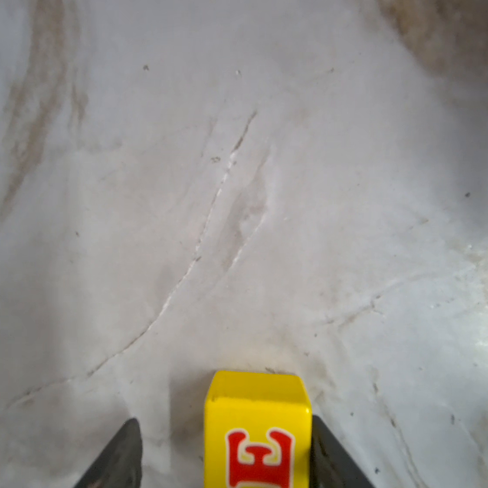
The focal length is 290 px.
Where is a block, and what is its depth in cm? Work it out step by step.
Pixel: (257, 407)
Edge pixels: (204, 437), (310, 442)
Apparent span = √((310 - 204)² + (442 - 437)²) = 106 px
True span ≈ 2.7 cm
Distance from the camera = focal length · true span / apparent span = 290 · 2.7 / 106 = 7.4 cm
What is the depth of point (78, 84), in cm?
9.5
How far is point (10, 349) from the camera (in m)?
0.10
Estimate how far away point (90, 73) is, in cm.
9.4
